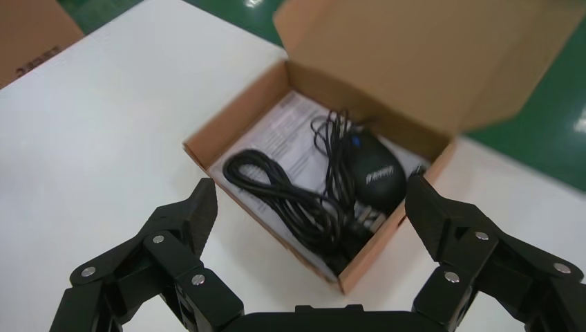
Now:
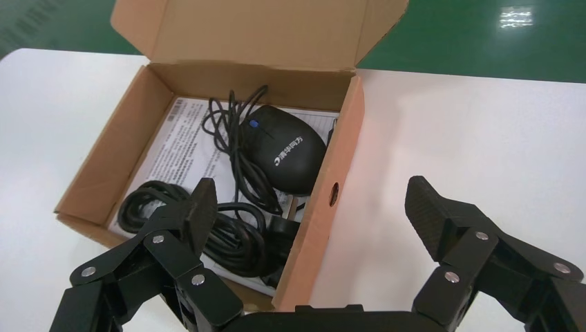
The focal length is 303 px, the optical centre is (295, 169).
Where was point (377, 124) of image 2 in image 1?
[450, 180]
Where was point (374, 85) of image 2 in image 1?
[458, 149]
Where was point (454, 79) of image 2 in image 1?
[525, 172]
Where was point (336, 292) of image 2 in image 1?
[373, 291]
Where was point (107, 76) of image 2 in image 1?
[234, 46]
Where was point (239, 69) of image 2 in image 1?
[360, 95]
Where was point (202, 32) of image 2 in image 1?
[341, 53]
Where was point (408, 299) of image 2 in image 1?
hidden
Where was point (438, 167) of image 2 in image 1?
hidden
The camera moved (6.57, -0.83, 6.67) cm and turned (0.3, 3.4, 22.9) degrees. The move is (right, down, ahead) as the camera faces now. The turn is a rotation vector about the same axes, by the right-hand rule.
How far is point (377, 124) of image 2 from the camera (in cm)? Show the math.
In image 1: (450, 180)
Lens distortion: small
Without the rotation = (450, 180) rotated by (-0.3, -3.4, -22.9) degrees = (421, 125)
Parallax in x = 421 − 377 = 44 px
Pixels from centre = 421 − 295 = 126 px
Depth = (focal length × move right − pixels from centre × move ahead) ÷ parallax = (303 × 6.57 − 126 × 6.67) ÷ 44 = (1990.71 − 840.42) ÷ 44 = 1150.29 ÷ 44 = 26.1 cm
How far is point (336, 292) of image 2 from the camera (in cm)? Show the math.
In image 1: (373, 291)
Lens distortion: small
Without the rotation = (373, 291) rotated by (-0.3, -3.4, -22.9) degrees = (395, 255)
Parallax in x = 395 − 336 = 59 px
Pixels from centre = 395 − 295 = 100 px
Depth = (focal length × move right − pixels from centre × move ahead) ÷ parallax = (303 × 6.57 − 100 × 6.67) ÷ 59 = (1990.71 − 667) ÷ 59 = 1323.71 ÷ 59 = 22.4 cm
